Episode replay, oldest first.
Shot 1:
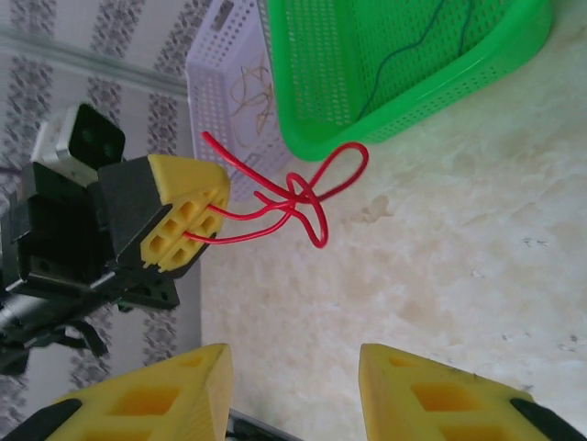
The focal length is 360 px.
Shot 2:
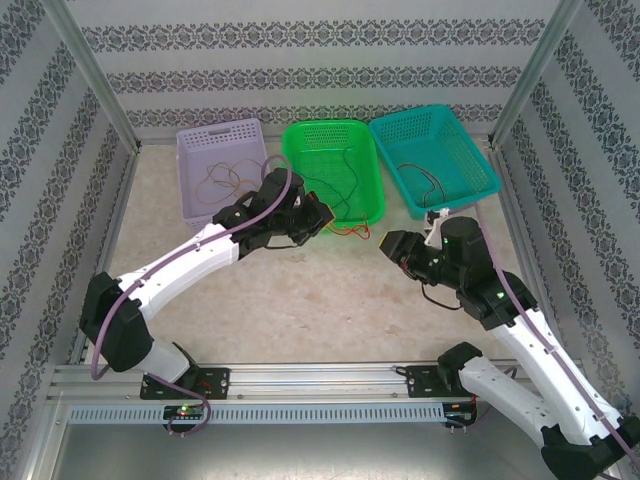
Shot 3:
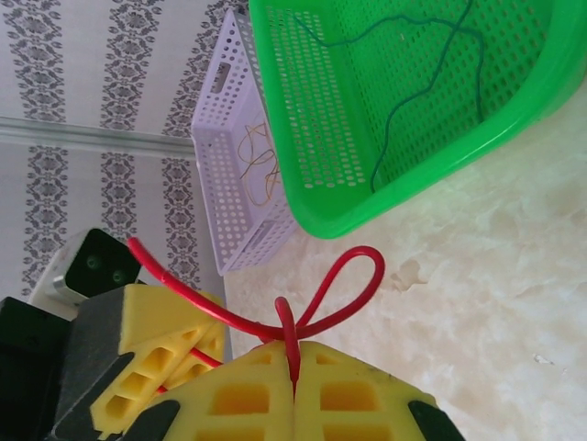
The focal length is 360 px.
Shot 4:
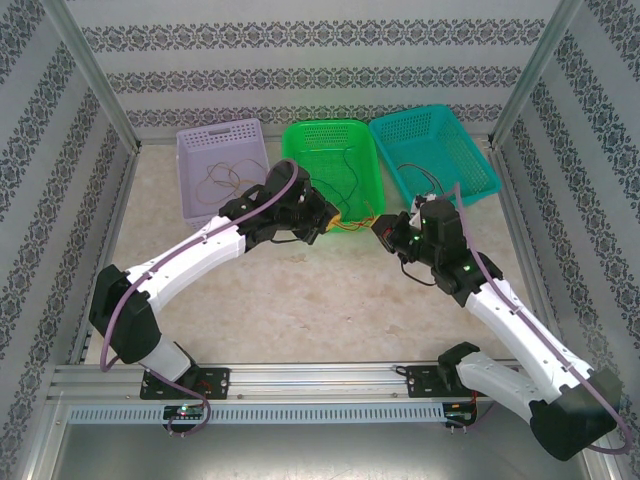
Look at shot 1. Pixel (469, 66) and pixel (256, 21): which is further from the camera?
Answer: pixel (256, 21)
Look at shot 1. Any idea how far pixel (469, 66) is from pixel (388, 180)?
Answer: about 0.175m
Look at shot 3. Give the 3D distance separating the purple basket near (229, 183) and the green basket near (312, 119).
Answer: about 0.324m
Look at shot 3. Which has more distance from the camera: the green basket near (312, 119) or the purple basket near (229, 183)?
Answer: the purple basket
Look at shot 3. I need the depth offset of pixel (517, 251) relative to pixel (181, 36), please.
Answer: about -0.344m
